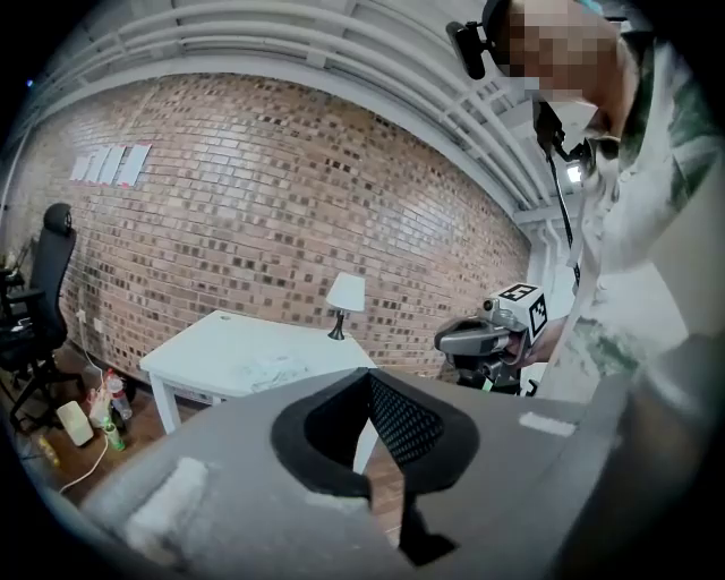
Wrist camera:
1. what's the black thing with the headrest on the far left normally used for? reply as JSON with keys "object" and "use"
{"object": "office chair", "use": "sitting at a desk"}
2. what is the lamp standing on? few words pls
the white table
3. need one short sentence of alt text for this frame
Gripper-camera view of a room with a brick wall, a white table and a person holding a gripper device on the right.
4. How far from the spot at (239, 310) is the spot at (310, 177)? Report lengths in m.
0.841 m
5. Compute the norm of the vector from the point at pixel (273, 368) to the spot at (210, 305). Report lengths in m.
0.679 m
